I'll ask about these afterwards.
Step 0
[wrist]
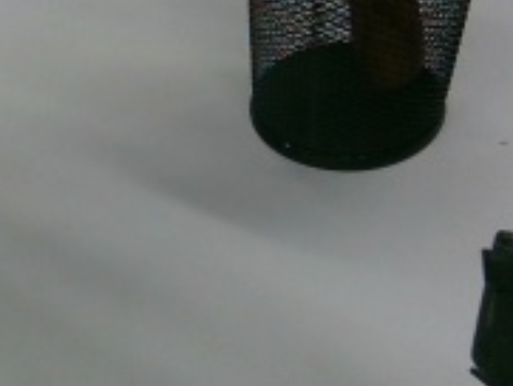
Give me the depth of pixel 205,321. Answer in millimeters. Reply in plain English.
Depth: 220 millimeters.
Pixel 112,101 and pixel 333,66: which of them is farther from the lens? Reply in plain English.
The more distant is pixel 112,101.
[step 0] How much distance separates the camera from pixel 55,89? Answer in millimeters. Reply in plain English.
Looks like 315 millimeters.
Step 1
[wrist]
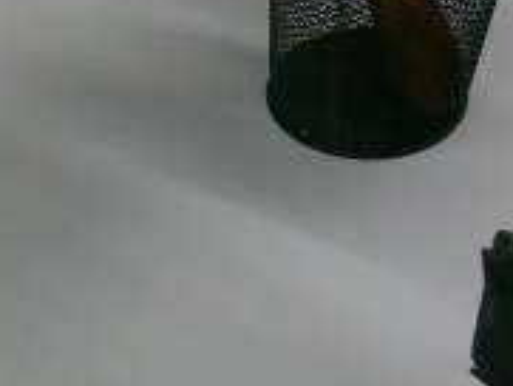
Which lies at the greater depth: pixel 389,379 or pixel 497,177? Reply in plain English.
I think pixel 497,177.
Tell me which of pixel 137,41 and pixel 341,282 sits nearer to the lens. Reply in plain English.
Pixel 341,282, it seems.
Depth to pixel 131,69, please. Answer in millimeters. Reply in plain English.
Pixel 131,69 sits about 309 millimeters away.
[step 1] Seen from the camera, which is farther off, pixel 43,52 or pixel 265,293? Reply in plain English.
Pixel 43,52 lies farther out.
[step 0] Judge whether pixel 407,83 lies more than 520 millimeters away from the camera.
Nope.
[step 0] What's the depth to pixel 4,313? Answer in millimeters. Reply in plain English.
Around 222 millimeters.
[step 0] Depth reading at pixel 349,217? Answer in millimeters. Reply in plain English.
I'd say 252 millimeters.
